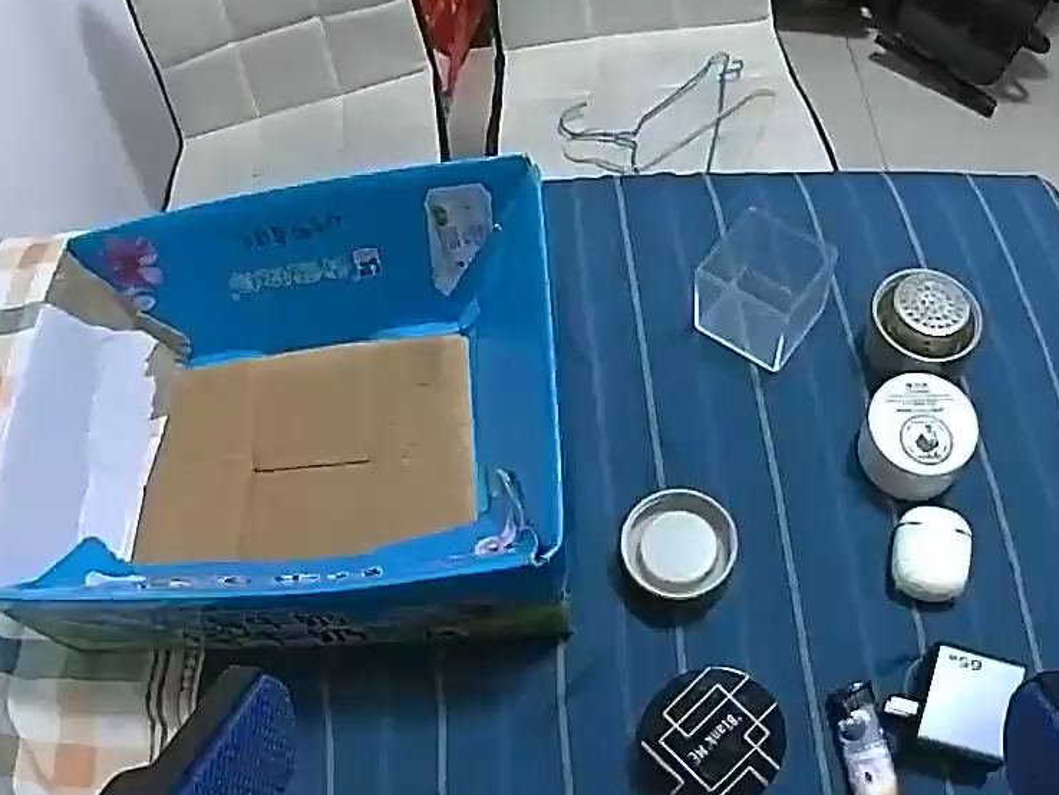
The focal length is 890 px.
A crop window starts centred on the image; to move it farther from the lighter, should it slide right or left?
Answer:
Left.
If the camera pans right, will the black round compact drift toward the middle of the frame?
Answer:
Yes.
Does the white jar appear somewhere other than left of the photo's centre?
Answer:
Yes.
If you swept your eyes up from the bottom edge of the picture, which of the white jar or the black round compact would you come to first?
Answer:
The black round compact.
